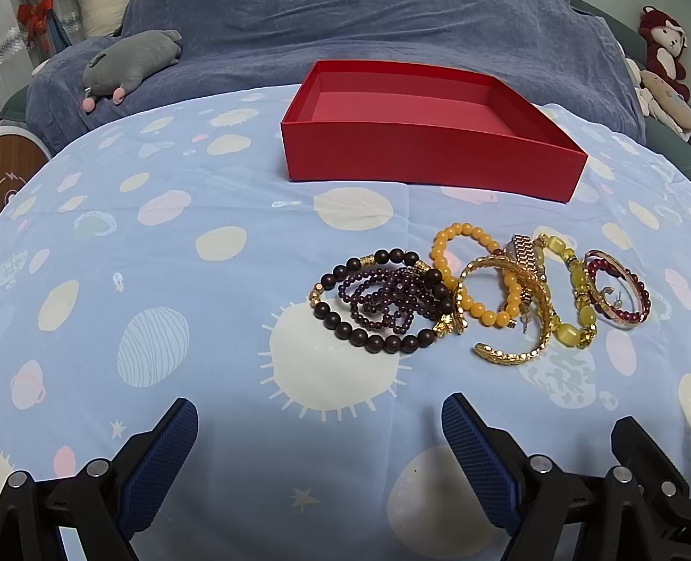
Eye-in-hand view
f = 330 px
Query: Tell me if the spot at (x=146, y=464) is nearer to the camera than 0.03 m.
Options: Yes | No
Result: No
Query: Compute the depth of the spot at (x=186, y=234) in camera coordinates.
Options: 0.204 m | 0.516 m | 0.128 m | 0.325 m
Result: 0.204 m
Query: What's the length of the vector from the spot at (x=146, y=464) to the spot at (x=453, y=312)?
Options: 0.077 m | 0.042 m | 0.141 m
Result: 0.141 m
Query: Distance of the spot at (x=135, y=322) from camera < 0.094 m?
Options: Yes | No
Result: No
